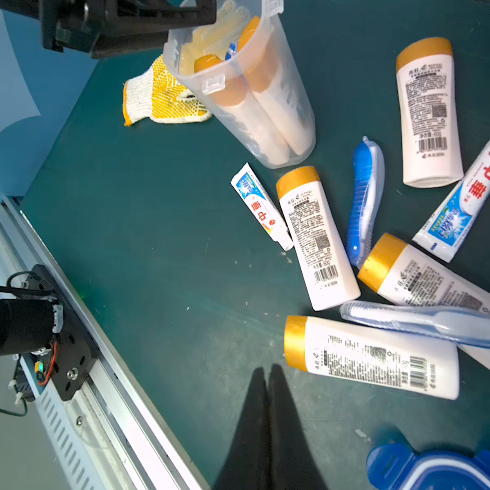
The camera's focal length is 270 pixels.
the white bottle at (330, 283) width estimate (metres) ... 0.039
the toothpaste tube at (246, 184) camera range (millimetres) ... 298
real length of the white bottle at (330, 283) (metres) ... 0.119
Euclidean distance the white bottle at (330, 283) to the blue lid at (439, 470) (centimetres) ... 13.2
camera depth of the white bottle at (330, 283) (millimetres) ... 223
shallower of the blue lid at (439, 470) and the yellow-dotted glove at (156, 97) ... blue lid
